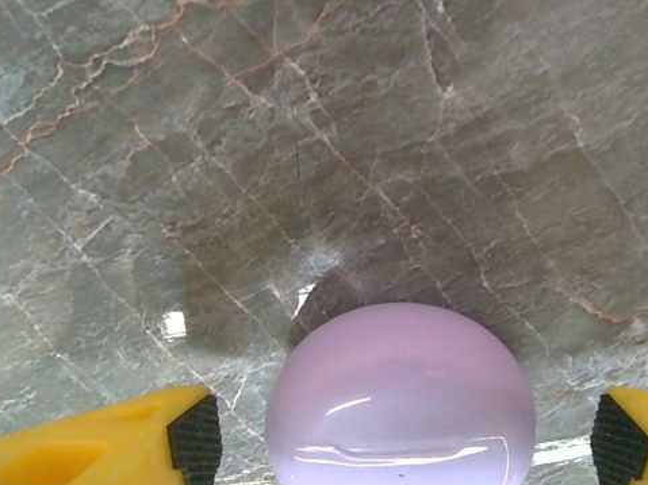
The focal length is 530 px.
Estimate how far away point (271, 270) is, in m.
0.098
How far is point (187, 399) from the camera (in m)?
0.084
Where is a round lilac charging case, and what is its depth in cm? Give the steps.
Location: (401, 408)
Edges: (267, 422), (535, 422)
Span in the image = 535 - 267 = 268 px
Physical span ~ 4.8 cm
Depth = focal length * physical span / span in the image = 530 * 4.8 / 268 = 9.5 cm
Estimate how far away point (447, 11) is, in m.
0.082
